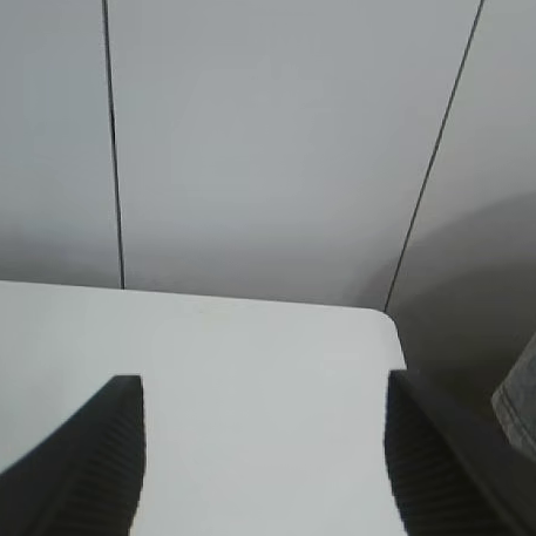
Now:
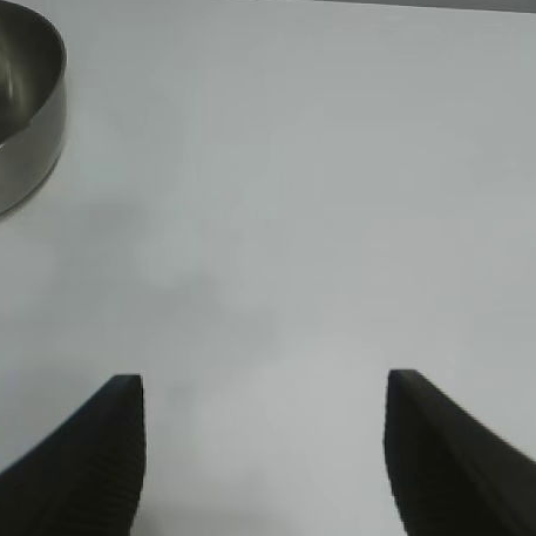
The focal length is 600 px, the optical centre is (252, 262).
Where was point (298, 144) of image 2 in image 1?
[157, 441]
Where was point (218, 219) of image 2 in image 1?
hidden
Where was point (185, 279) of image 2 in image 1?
out of view
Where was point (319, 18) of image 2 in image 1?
[175, 311]
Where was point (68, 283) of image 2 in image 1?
out of view
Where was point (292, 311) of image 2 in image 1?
out of view
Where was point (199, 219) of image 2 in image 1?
hidden
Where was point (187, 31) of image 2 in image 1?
[60, 326]
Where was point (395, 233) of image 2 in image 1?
[239, 530]
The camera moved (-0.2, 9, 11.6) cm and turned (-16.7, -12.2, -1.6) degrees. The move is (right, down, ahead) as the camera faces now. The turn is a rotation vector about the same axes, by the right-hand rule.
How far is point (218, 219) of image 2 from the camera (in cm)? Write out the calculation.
In image 1: hidden, so can't triangulate
Depth by eye ≈ 43.2 cm
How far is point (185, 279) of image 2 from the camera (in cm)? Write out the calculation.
In image 1: out of view, so can't triangulate
Depth by eye ≈ 39.7 cm
